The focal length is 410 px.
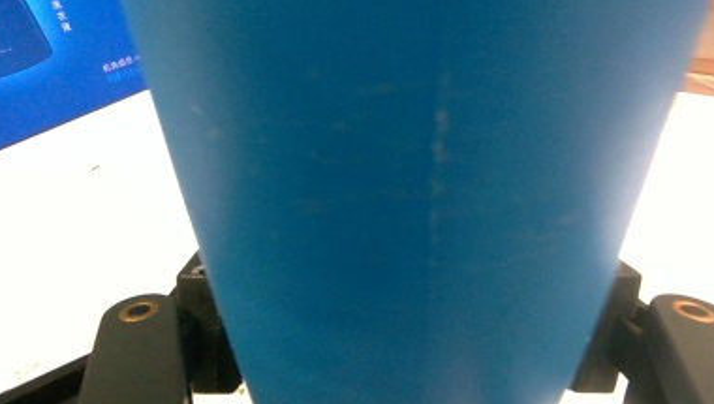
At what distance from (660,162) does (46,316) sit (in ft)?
1.057

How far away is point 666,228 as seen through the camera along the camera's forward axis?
19.5cm

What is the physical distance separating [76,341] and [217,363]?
118 mm

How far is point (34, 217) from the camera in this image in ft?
0.720

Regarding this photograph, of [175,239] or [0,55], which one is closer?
[175,239]

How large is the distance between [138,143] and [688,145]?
357 mm

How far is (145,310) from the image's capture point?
0.071m

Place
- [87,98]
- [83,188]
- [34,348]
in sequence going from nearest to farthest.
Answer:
1. [34,348]
2. [83,188]
3. [87,98]

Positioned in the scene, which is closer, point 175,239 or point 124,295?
point 124,295

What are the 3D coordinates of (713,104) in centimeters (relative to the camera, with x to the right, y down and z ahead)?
(25.3, -7.0, 29.5)

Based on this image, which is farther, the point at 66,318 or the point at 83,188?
the point at 83,188

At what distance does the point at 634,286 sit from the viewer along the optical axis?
7.6 cm

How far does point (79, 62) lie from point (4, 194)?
122 millimetres

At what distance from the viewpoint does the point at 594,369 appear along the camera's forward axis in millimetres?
78

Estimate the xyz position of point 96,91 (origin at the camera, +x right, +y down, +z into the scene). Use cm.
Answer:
(-20.9, -8.9, 32.3)

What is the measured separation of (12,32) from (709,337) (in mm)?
373

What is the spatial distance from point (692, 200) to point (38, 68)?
0.416 m

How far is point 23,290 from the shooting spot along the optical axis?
0.178m

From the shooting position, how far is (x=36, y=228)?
0.212 m

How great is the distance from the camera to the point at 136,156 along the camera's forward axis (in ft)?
0.874

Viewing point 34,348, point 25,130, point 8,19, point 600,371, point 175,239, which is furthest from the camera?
point 25,130

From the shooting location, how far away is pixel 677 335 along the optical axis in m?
0.063

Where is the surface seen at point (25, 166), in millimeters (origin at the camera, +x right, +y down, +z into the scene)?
(-219, -24, 263)
